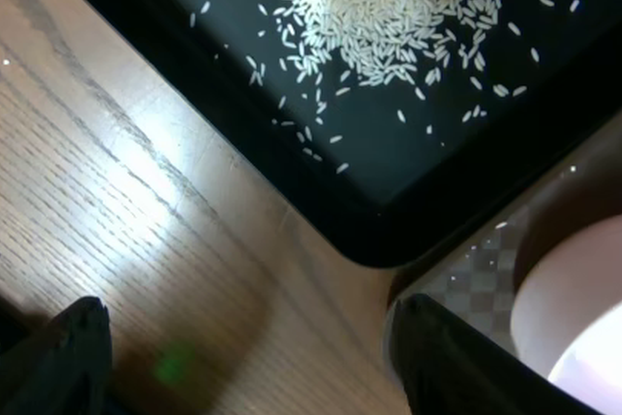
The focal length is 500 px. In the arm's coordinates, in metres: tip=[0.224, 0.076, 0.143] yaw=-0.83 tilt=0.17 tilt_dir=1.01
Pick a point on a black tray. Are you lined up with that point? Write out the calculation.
Black tray: pixel (423, 185)
Spot straight below the gripper: (261, 126)
Offset right in the picture ≈ 0.079 m
Offset up in the picture ≈ -0.028 m
Picture right, in the arm's axes = (cos(yaw), sin(yaw)) = (cos(-0.83), sin(-0.83)) = (0.675, -0.738)
Picture up, in the arm's axes = (-sin(yaw), cos(yaw)) = (0.738, 0.675)
Move = offset right × picture right + offset up × picture up = 0.079 × (0.675, -0.738) + (-0.028) × (0.738, 0.675) = (0.033, -0.077) m
New position = tip + move = (0.224, 0.076) + (0.033, -0.077) = (0.257, -0.001) m
Distance to move = √(0.033² + (-0.077)²) = 0.084 m
Lined up (within 0.02 m)? 0.084 ≥ 0.02, so no
